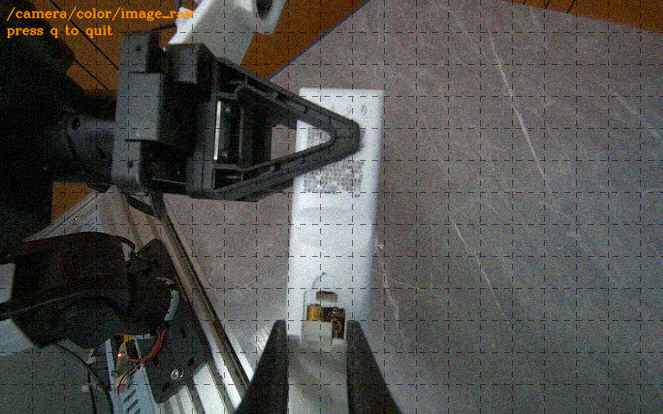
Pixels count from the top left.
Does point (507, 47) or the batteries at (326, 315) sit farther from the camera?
point (507, 47)
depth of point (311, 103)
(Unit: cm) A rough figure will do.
12 cm
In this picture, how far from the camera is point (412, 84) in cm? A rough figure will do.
40 cm
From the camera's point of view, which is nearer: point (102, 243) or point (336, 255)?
point (336, 255)
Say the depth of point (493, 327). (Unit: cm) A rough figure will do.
23 cm
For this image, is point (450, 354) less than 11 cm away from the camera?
no
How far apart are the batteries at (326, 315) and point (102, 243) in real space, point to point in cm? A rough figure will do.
25 cm
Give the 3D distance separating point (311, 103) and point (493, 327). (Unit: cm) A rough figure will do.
26 cm
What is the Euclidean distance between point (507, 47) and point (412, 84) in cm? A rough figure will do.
17 cm
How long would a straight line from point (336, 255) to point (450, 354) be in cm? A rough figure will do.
19 cm
